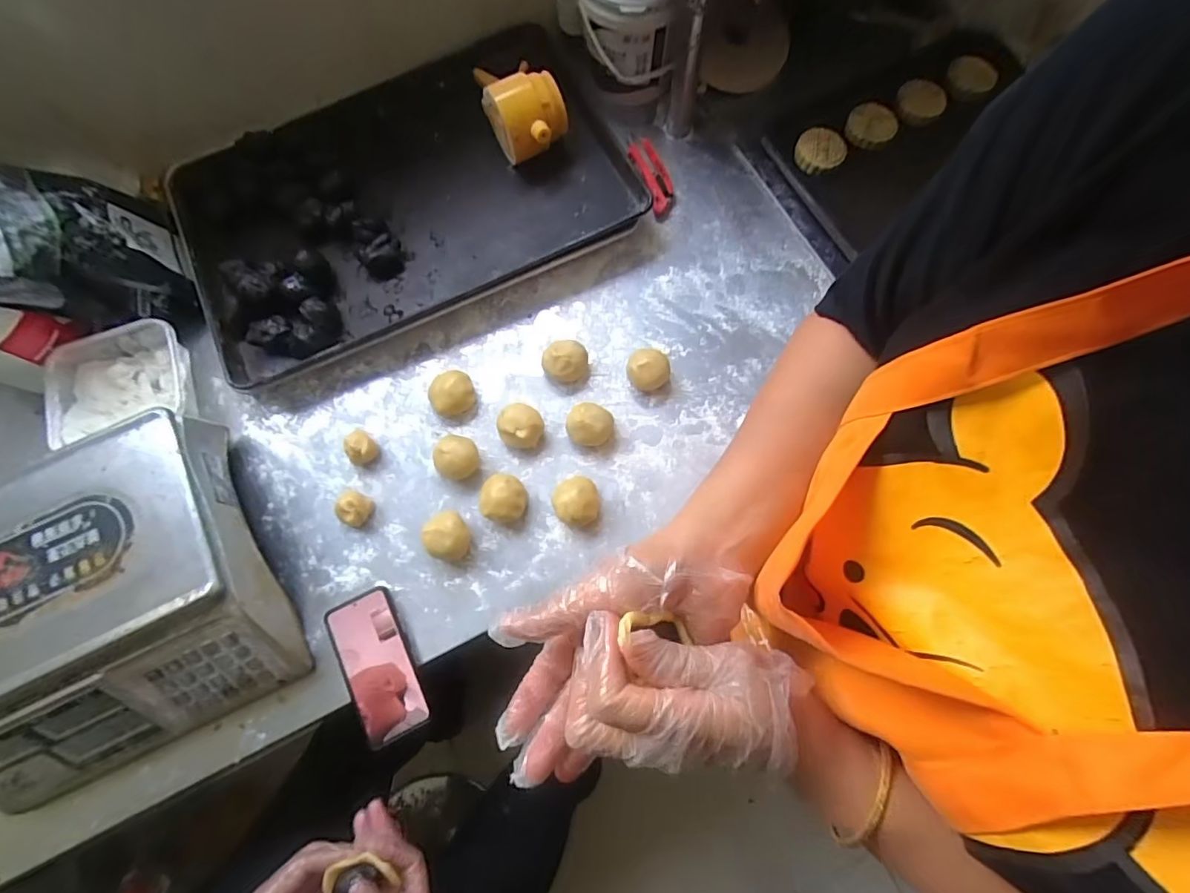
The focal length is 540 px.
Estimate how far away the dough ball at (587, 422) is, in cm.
68.4
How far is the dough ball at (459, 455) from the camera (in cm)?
67.0
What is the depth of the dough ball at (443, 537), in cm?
65.1
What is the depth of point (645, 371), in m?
0.68
